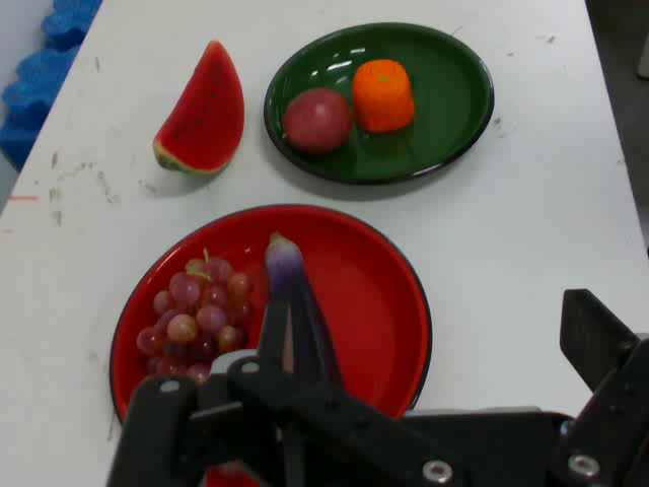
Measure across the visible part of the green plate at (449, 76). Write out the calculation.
Physical span ≈ 22.1 cm
Edge pixels: (265, 103), (493, 103)
Span in the image = 493 - 265 = 228 px
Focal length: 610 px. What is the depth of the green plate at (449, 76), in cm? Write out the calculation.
Depth = focal length * physical span / span in the image = 610 * 22.1 / 228 = 59.1 cm
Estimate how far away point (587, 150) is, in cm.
57.0
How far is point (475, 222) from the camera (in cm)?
53.9
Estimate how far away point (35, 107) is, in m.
0.794
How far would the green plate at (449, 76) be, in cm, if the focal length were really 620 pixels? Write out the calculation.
Depth = focal length * physical span / span in the image = 620 * 22.1 / 228 = 60.1 cm
